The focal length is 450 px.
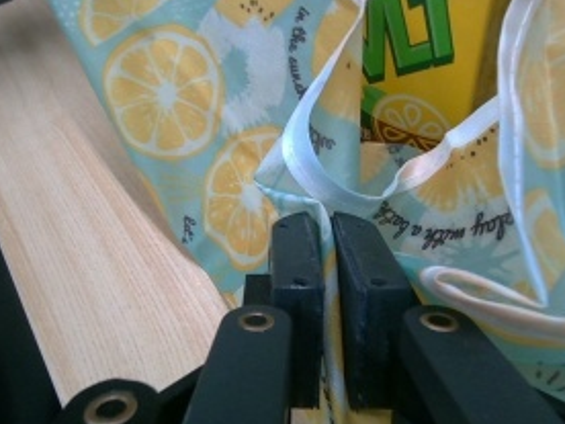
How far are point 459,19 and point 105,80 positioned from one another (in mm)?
129

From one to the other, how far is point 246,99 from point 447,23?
0.237 ft

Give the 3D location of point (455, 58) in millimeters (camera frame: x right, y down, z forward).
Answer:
(56, -50, 145)

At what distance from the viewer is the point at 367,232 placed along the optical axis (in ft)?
0.31

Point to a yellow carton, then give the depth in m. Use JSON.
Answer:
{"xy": [428, 46], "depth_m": 0.148}

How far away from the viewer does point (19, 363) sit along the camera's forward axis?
0.26m

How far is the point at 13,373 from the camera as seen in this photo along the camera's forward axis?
253 millimetres

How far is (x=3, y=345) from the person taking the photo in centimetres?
26.6

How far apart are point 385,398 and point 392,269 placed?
0.90 inches

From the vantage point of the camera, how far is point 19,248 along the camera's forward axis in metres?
0.21

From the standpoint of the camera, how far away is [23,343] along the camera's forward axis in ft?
0.86

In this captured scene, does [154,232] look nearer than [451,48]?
No

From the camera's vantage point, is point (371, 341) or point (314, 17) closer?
point (371, 341)

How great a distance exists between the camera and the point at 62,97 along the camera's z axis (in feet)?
0.92

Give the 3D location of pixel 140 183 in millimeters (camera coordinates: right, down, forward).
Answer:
(-71, -14, 221)

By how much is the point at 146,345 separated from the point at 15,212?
0.12m

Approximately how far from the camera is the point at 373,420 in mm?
81
